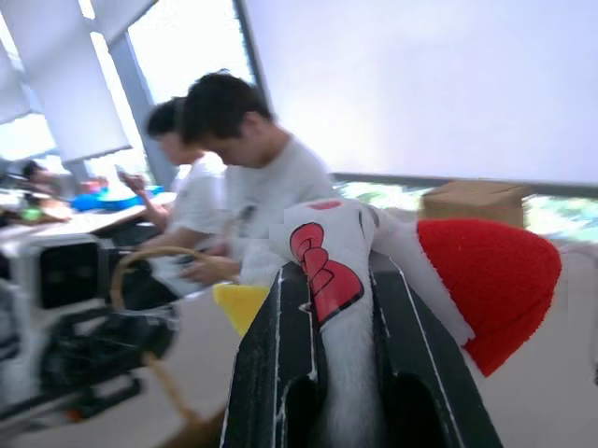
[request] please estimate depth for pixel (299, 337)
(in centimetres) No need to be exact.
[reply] About 6 cm
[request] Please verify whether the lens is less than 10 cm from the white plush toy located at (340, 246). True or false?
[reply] True
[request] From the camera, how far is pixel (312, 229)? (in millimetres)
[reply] About 88 mm
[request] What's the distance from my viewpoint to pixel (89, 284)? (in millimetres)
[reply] About 233 mm
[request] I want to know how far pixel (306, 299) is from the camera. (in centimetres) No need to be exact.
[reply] About 7 cm
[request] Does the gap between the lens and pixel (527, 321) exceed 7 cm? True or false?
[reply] True
